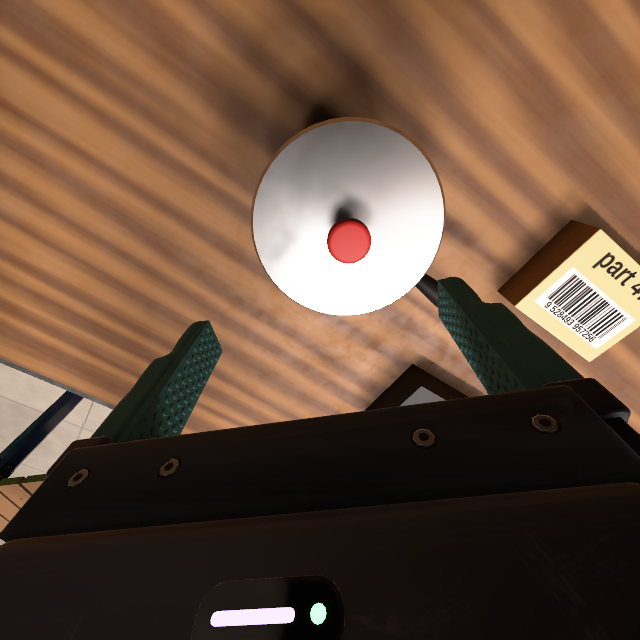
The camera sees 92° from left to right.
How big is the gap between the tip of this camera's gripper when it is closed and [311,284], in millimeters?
154

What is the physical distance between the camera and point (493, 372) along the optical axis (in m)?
0.096

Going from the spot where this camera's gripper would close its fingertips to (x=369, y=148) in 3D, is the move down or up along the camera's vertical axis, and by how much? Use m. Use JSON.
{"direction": "up", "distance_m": 0.135}

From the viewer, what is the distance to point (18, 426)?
6.118 ft

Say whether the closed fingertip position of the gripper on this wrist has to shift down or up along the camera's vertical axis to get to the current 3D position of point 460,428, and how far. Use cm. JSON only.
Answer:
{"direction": "down", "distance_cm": 2.1}

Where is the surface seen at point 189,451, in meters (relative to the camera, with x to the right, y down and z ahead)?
(-0.027, 0.028, 0.065)

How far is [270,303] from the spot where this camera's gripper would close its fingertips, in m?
0.319

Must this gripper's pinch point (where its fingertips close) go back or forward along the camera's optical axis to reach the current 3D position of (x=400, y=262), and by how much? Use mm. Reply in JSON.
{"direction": "forward", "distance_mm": 136}

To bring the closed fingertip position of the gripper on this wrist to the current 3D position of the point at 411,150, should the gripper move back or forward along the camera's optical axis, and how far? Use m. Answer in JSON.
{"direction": "forward", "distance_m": 0.093}

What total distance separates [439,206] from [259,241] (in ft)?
0.530

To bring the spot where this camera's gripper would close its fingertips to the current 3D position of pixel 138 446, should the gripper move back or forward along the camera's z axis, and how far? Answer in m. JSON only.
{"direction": "back", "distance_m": 0.083}

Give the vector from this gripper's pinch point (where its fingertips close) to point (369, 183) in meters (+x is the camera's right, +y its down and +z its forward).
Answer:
(0.040, -0.112, 0.103)

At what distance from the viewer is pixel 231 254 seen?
0.426 m

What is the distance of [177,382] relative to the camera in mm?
119

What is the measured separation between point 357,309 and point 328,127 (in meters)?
0.162

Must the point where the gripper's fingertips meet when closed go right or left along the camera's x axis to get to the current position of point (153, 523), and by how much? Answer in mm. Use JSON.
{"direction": "left", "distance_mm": 30}

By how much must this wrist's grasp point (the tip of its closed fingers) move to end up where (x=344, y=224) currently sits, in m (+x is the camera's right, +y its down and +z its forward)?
(0.018, -0.074, 0.089)

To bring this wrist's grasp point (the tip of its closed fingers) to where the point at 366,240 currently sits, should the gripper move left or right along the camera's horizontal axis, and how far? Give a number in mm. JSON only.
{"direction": "right", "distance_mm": 36}

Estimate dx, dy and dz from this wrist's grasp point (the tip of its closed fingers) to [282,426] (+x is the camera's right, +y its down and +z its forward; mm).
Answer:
(-9, 24, -87)

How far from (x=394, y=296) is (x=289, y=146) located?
0.164 metres
